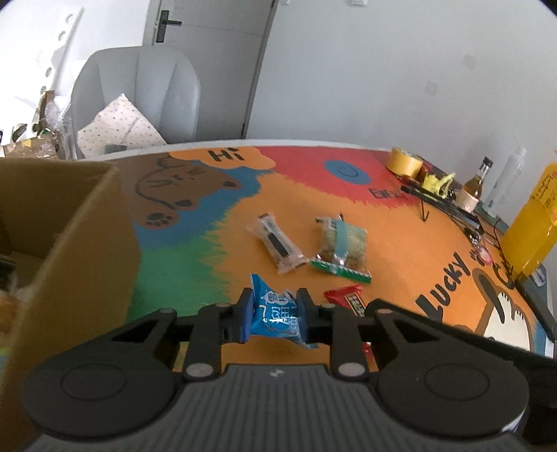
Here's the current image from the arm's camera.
Compute the depth of the open brown cardboard box seen at (70, 226) in camera coordinates.
a) 7.4in
b) 3.4in
b

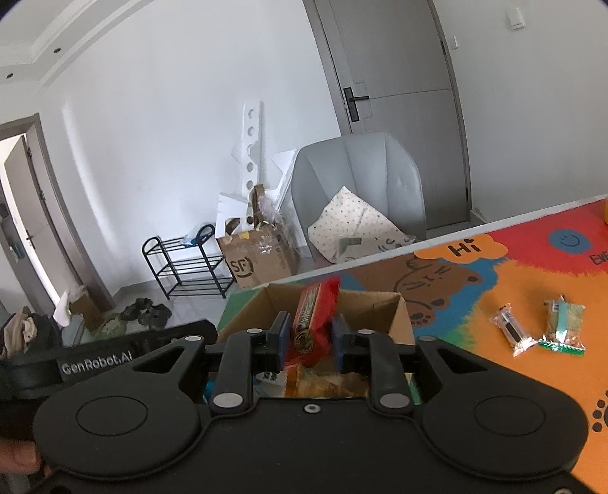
Compute the depth of the glossy red snack bar seen at (312, 315) in camera coordinates.
a) 9.8in
b) 5.0in
c) 19.2in
b

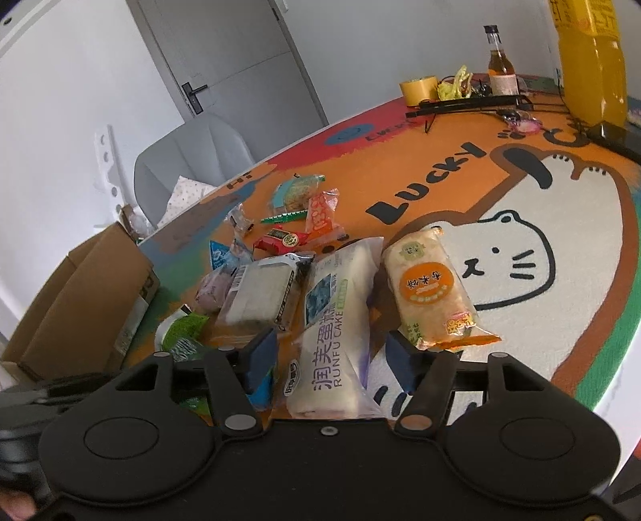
Compute the depth of the orange-label rice cake pack seen at (433, 293) in camera coordinates.
a) 6.3in
b) 4.1in
a

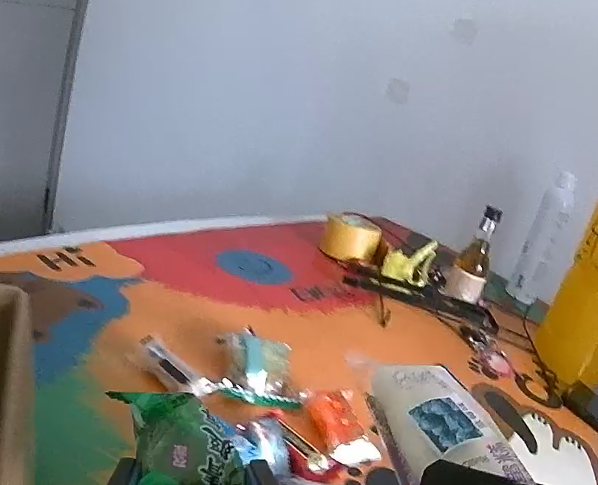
Compute the depth of the green snack packet seen at (194, 469) in camera coordinates.
a) 3.1in
b) 5.3in
b

